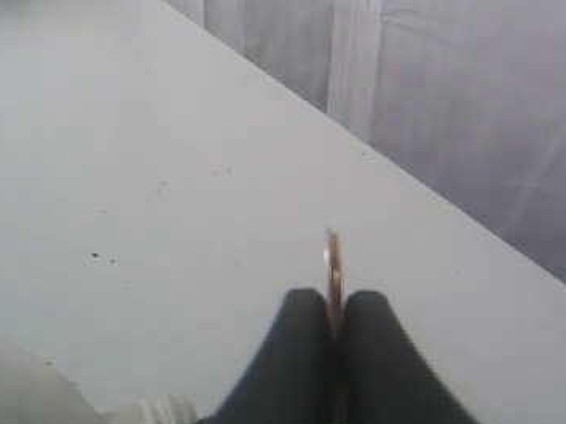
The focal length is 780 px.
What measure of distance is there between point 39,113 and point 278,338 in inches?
19.58

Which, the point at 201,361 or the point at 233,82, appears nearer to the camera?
the point at 201,361

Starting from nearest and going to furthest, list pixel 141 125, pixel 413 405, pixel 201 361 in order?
pixel 413 405 < pixel 201 361 < pixel 141 125

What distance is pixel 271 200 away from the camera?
1.644ft

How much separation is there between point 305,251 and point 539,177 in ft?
0.632

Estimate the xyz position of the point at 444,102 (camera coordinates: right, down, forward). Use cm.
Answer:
(12.4, -8.4, 59.4)

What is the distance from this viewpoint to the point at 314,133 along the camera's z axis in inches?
22.38

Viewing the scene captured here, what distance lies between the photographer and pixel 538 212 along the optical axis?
0.561 metres

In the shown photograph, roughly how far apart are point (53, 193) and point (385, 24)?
29.0 centimetres

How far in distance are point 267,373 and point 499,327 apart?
0.356 m

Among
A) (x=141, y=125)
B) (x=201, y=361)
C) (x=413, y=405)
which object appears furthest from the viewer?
(x=141, y=125)

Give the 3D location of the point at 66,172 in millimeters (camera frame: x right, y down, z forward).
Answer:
(-137, -25, 506)

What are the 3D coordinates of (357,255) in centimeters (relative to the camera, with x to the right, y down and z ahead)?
(4.4, 2.6, 46.5)

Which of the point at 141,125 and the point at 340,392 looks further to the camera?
the point at 141,125

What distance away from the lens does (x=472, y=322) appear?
429 mm

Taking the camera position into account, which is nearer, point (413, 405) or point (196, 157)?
point (413, 405)

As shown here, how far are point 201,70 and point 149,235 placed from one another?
0.215 m

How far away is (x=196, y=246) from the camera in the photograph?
0.459m

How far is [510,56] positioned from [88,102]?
30.5 centimetres

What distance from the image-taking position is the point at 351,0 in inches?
25.21

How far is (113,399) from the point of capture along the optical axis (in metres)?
0.370

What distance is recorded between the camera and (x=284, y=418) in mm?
84

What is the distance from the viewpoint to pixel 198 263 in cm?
44.6
